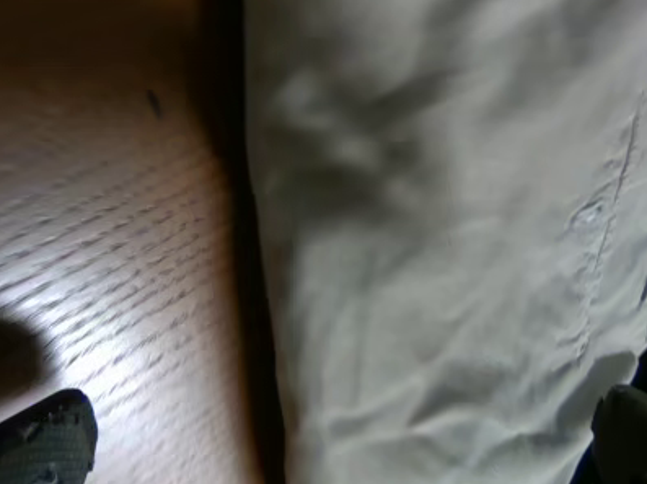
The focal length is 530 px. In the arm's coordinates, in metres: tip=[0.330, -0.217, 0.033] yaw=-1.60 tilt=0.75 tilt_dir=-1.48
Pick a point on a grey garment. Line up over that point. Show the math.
Grey garment: pixel (499, 77)
Going straight down, the gripper lands at: (215, 319)
Error right in the image ≈ 0.075 m
Error up in the image ≈ 0.053 m
Image right, in the arm's axes = (cos(yaw), sin(yaw)) = (cos(-1.60), sin(-1.60)) = (-0.029, -1.000)
Image up, in the arm's axes = (-sin(yaw), cos(yaw)) = (1.000, -0.029)
Move = error right · image right + error up · image up = 0.075 · (-0.029, -1.000) + 0.053 · (1.000, -0.029) = (0.051, -0.077) m
Goal = tip + move = (0.330, -0.217) + (0.051, -0.077) = (0.381, -0.294) m
Distance to move = √(0.051² + (-0.077)²) = 0.092 m
Lined up already (within 0.02 m)? 0.092 ≥ 0.02, so no
